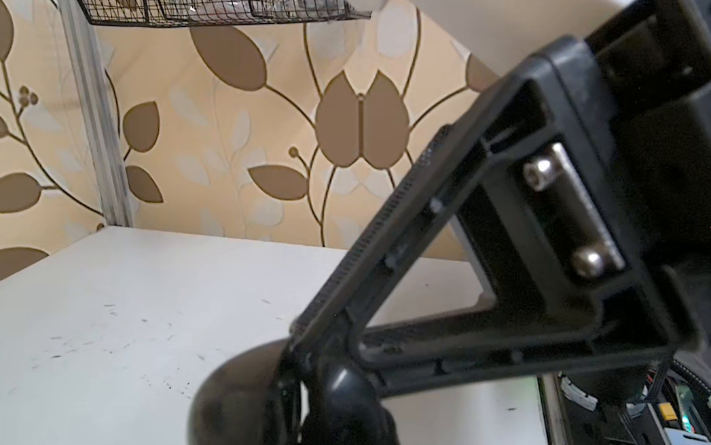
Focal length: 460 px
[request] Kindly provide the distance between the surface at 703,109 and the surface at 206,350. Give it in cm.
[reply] 46.4 cm
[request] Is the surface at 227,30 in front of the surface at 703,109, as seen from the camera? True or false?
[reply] False
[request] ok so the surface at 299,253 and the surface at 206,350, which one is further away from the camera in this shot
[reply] The surface at 299,253
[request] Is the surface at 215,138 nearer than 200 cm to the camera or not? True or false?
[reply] True
